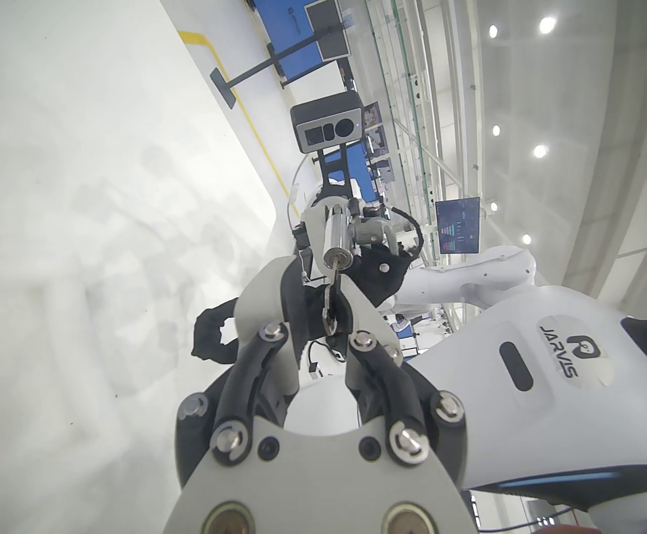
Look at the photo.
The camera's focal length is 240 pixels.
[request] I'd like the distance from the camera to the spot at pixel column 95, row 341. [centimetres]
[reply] 21.5 centimetres
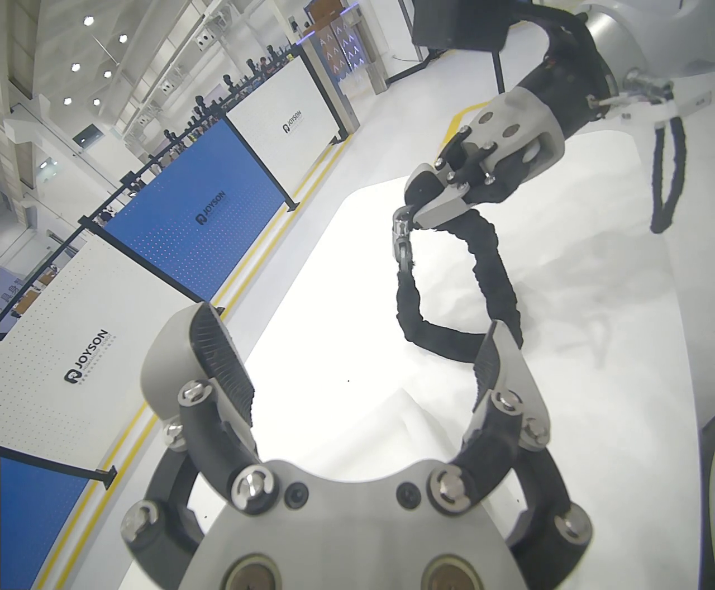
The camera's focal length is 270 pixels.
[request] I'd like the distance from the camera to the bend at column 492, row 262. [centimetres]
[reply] 25.1 centimetres
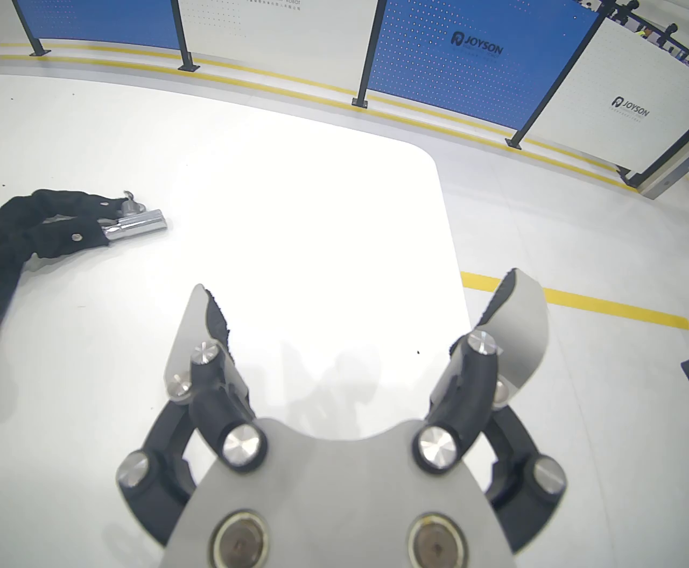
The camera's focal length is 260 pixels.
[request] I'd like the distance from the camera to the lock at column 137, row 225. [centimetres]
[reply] 23.5 centimetres
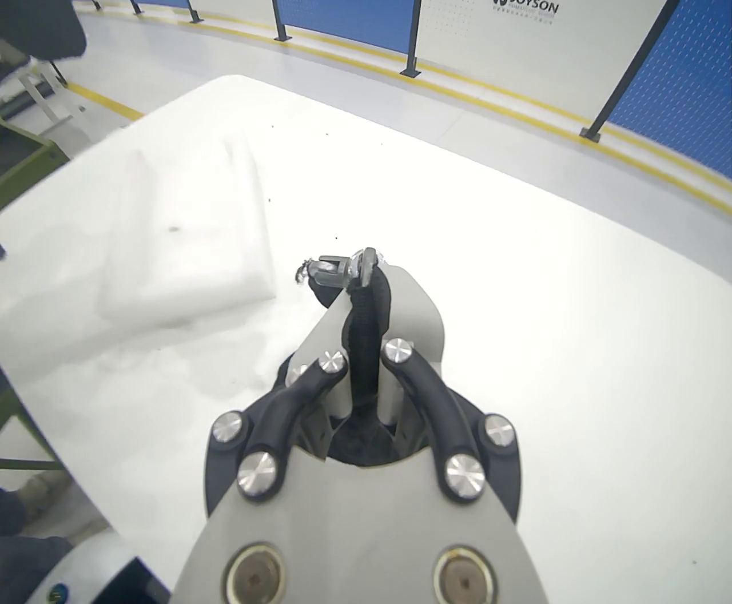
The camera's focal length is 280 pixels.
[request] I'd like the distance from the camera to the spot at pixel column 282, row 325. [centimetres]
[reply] 28.9 centimetres
